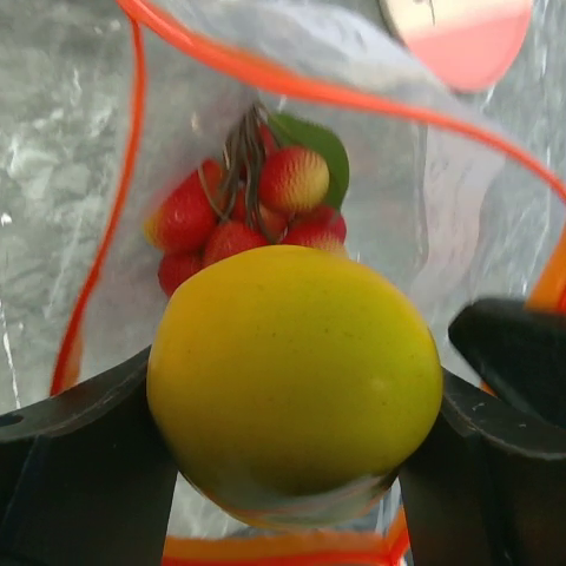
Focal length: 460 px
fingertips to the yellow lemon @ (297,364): 0.07 m
